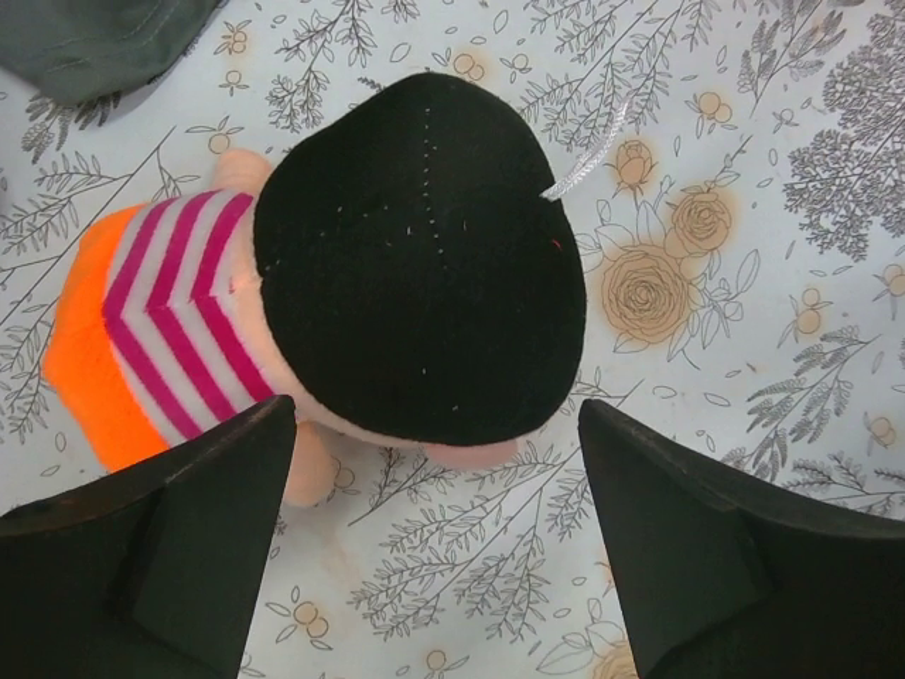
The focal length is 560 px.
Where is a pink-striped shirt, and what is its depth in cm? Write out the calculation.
Location: (171, 318)
Edge pixels: (106, 328), (235, 313)
Apparent span = sqrt((235 - 106)^2 + (328 - 313)^2) = 130 px
Physical span ≈ 3.5 cm
Depth = focal length * physical span / apparent span = 560 * 3.5 / 130 = 15.1 cm
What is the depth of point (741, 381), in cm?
24.4
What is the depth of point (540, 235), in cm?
14.3
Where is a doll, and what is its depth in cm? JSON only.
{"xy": [388, 279], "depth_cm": 13.9}
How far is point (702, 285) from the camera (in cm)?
24.2
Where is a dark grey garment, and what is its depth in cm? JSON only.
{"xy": [82, 50], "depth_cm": 19.6}
